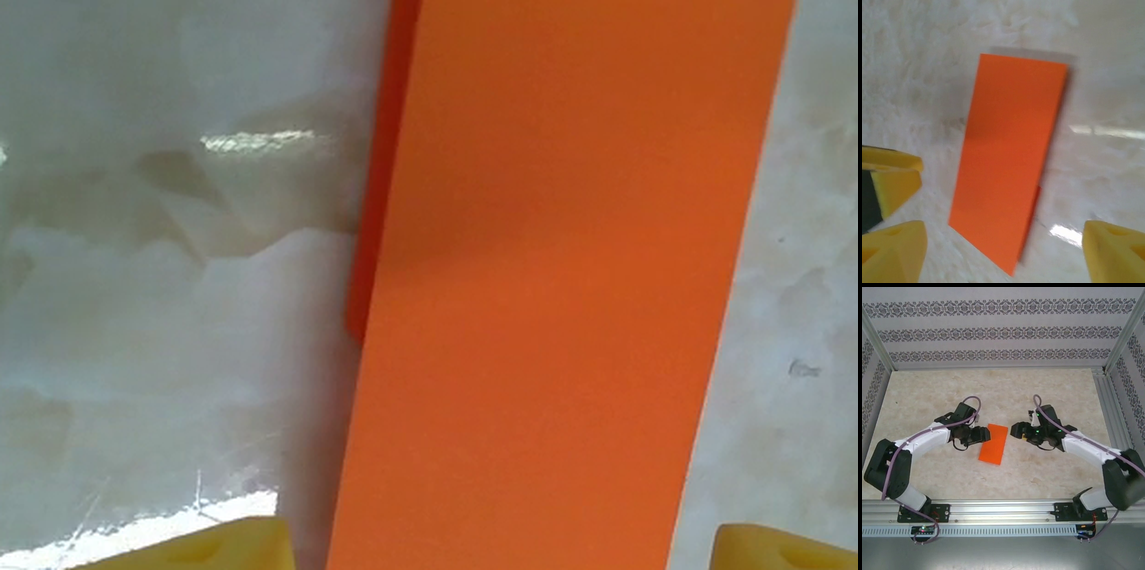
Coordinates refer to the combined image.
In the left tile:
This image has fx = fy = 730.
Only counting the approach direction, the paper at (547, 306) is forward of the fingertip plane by 2.4 inches.
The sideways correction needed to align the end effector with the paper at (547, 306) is 0.3 inches right.
